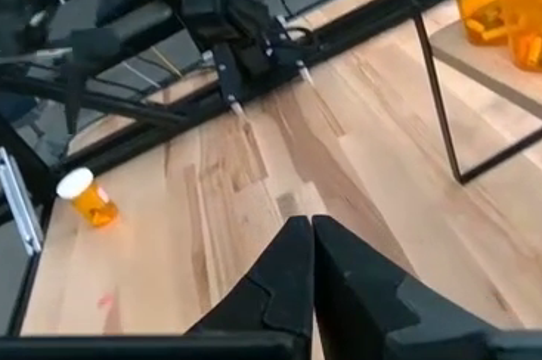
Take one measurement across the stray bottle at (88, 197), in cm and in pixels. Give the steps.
Real size: about 7.7 cm
Edge pixels: (66, 175), (111, 220)
Size in pixels = sqrt((111 - 66)^2 + (220 - 175)^2) = 64 px
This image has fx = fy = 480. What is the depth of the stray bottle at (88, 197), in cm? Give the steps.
Depth = focal length * real size / size in pixels = 480 * 7.7 / 64 = 57.8 cm
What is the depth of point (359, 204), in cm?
45.2
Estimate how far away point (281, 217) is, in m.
0.481
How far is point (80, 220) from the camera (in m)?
0.629
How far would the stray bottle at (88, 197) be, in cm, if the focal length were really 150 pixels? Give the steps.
Depth = focal length * real size / size in pixels = 150 * 7.7 / 64 = 18.0 cm
